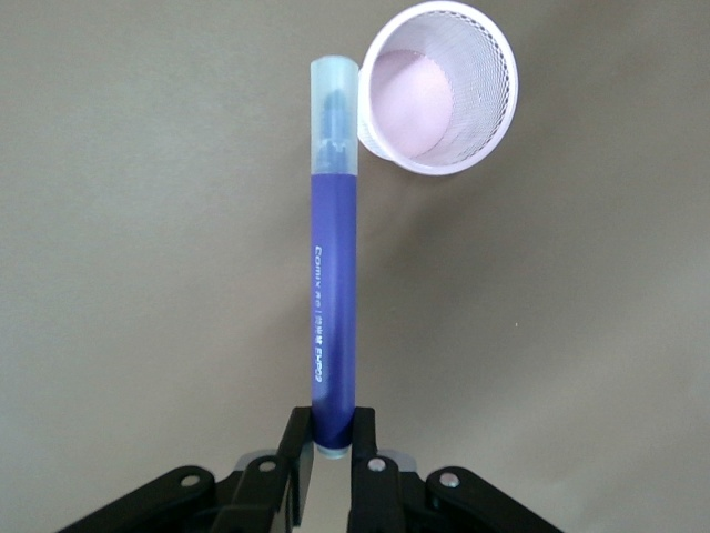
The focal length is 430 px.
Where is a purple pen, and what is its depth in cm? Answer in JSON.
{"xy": [334, 72], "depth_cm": 13.9}
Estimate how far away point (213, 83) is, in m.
0.307
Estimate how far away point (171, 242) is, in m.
0.335
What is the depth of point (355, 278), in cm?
14.7
